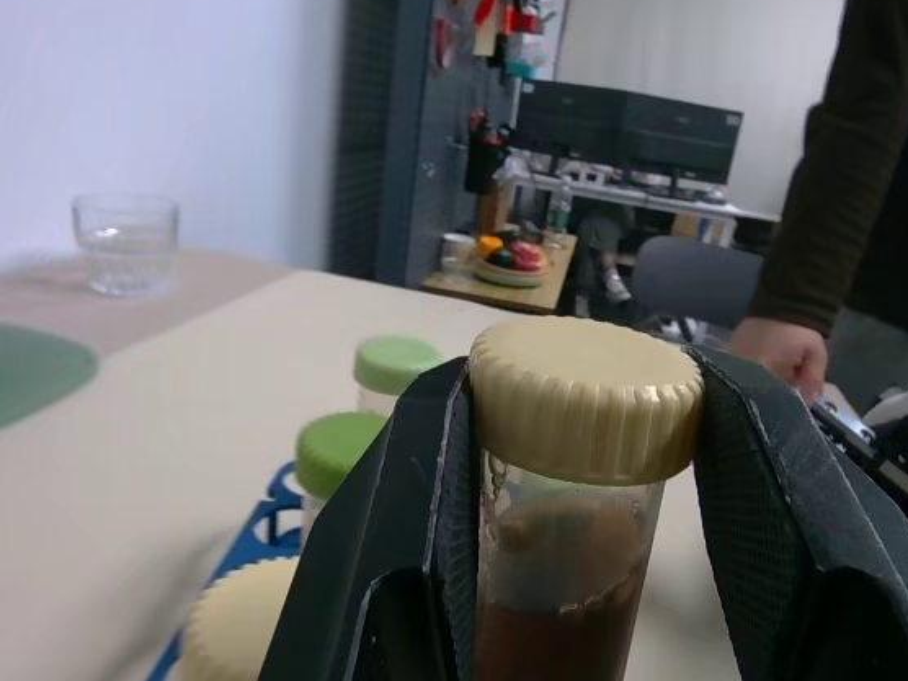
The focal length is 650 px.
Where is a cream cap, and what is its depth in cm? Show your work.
Position in the image: (587, 397)
Edge pixels: (472, 385), (698, 418)
Size in the image = √((698 - 472)² + (418 - 385)²) = 228 px
Physical size ≈ 2.9 cm
Depth = focal length × physical size / size in the image = 650 × 2.9 / 228 = 8.3 cm
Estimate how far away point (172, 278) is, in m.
0.66
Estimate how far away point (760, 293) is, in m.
0.66
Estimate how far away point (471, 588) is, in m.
0.07
